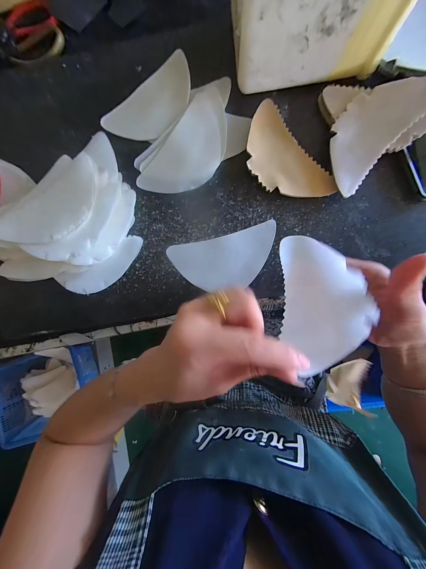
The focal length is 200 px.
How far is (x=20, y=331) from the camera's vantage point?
0.28 m

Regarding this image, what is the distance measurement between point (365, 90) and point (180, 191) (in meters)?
0.26

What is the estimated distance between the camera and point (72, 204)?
0.25 m

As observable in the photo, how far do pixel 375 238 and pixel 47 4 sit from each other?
603mm

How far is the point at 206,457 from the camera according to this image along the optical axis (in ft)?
0.58

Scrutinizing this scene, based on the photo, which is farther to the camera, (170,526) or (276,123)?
(276,123)

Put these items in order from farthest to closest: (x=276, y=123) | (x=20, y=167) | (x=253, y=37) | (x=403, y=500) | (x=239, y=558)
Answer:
(x=20, y=167)
(x=276, y=123)
(x=253, y=37)
(x=403, y=500)
(x=239, y=558)

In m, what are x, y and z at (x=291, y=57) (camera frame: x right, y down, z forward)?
(0.090, -0.260, 0.228)

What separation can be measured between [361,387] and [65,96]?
721 millimetres

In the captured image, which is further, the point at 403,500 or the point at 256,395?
the point at 256,395

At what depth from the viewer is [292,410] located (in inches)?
10.75

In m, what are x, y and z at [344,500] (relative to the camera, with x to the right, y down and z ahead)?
(0.106, 0.174, 0.160)

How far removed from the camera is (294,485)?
16.1 cm

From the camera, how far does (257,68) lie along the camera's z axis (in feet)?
0.76

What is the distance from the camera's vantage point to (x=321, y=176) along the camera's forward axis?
0.26 m

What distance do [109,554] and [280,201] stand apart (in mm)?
365

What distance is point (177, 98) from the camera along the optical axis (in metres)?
0.28

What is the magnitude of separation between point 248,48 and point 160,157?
151 mm

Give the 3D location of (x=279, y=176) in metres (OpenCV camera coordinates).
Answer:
(0.087, -0.140, 0.258)

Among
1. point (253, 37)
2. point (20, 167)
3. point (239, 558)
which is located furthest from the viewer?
point (20, 167)

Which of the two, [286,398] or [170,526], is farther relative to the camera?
[286,398]

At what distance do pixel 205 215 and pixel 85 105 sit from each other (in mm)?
249

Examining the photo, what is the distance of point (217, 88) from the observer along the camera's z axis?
27.2 cm
